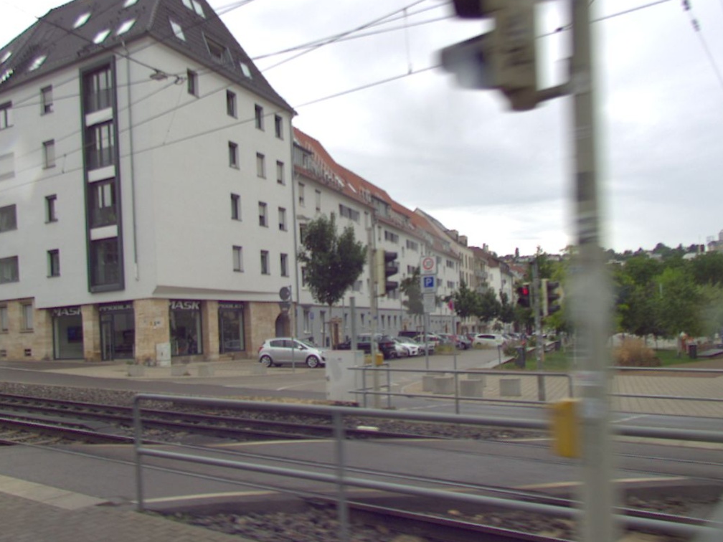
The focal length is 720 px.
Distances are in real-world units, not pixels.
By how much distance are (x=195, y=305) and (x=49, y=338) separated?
31.0 ft

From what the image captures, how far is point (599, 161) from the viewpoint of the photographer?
2465 millimetres

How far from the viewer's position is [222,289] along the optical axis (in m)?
40.9

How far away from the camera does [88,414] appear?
15652mm

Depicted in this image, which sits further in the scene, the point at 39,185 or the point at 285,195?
the point at 285,195

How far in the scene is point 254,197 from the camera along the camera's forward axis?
148ft

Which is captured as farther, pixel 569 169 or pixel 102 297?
pixel 102 297

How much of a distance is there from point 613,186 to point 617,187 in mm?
39

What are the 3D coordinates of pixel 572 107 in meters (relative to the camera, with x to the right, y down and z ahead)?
(0.70, -0.53, 2.57)

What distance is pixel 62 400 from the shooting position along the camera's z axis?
62.7ft

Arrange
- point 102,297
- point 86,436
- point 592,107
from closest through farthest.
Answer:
point 592,107 → point 86,436 → point 102,297

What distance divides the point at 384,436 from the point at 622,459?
3969 mm

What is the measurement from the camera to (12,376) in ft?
112

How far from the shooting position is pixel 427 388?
69.8 ft

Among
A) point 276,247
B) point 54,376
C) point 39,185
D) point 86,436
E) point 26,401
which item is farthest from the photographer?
point 276,247

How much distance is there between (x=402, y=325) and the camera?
6787cm

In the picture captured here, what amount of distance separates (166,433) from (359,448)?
11.0 ft

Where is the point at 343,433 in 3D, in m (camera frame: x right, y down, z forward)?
(-0.32, 2.72, 12.20)

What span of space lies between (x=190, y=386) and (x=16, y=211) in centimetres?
2136

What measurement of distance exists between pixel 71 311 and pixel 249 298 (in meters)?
10.7

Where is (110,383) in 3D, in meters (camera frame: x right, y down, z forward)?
(-10.53, 4.56, 28.82)

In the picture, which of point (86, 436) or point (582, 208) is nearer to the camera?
point (582, 208)

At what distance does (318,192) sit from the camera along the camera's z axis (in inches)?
2175
